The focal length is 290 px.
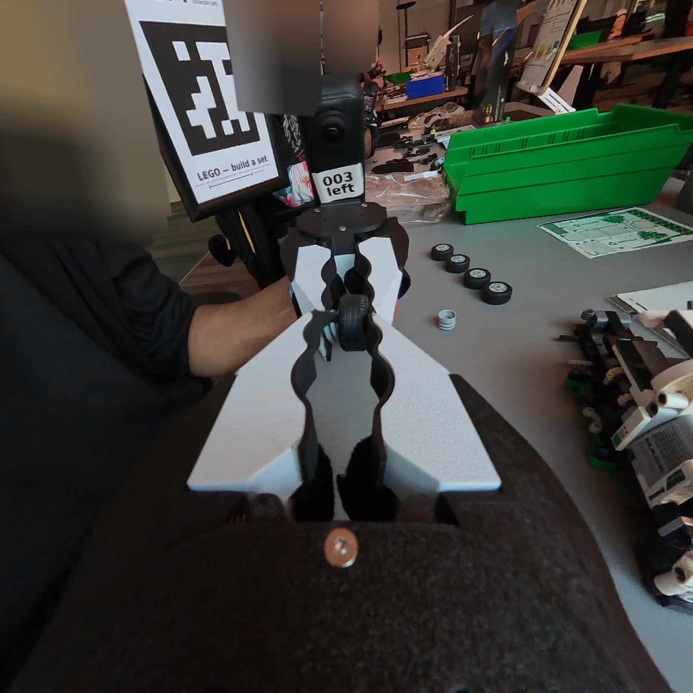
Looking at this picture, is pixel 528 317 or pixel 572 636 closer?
pixel 572 636

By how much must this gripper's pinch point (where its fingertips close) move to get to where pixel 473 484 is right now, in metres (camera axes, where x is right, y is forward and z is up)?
(0.028, -0.089, -0.045)

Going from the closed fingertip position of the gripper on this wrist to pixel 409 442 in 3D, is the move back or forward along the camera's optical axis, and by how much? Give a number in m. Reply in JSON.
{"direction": "back", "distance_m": 0.080}

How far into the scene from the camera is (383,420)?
3.08 inches

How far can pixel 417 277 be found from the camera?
1.303ft

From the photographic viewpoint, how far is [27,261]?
0.243m

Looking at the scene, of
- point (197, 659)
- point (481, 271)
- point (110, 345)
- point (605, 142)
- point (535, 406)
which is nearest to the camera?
point (197, 659)

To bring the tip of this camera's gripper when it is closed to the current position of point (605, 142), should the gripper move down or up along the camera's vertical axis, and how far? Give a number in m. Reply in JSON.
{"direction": "up", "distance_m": 0.254}

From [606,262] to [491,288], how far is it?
0.155 metres

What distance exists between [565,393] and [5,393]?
0.412m

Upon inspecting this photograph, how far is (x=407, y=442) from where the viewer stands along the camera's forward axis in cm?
7.2

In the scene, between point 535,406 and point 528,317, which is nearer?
point 535,406

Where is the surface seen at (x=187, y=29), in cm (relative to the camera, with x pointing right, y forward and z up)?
(-23.1, 42.1, 45.9)

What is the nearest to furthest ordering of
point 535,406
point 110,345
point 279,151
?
point 535,406 < point 110,345 < point 279,151

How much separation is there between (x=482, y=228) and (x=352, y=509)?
0.463m

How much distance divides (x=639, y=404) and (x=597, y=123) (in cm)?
63.4

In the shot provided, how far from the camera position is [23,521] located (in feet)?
0.651

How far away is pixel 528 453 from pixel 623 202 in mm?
577

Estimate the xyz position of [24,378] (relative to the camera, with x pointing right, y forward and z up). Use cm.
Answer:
(-23.4, 21.1, -2.3)

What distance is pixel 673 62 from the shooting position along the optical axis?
2128 millimetres

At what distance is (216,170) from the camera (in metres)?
0.509

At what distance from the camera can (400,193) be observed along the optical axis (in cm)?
50.2

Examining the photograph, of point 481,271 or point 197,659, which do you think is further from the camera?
point 481,271

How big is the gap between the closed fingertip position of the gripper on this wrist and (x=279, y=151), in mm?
605

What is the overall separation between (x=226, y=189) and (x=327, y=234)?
0.424 meters

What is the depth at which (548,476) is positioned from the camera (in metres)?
0.065

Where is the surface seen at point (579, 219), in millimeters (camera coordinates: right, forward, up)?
(351, 438, 192)
